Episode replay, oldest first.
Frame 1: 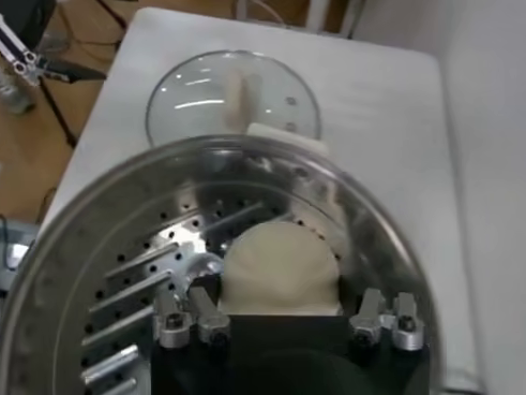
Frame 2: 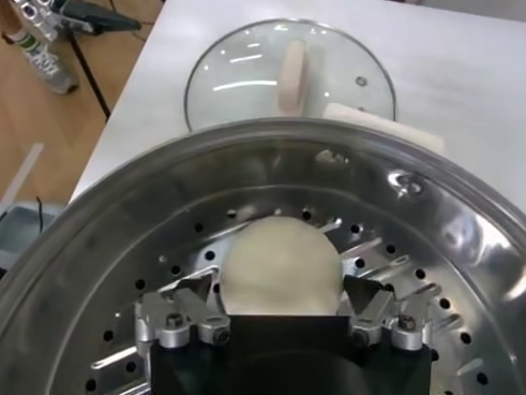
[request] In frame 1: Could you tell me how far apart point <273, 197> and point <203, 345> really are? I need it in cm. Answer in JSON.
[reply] {"value_cm": 22.5}
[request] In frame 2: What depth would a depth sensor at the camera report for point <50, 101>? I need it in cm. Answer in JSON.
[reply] {"value_cm": 142.2}
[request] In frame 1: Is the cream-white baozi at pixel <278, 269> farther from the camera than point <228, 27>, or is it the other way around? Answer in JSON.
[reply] {"value": "point <228, 27>"}
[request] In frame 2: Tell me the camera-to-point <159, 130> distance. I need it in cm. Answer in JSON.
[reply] {"value_cm": 45.9}
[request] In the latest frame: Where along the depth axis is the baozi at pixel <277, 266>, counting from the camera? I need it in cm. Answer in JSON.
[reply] {"value_cm": 19.1}
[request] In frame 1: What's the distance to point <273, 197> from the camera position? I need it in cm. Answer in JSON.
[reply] {"value_cm": 35.5}
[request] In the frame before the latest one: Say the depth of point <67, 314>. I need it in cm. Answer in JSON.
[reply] {"value_cm": 28.6}
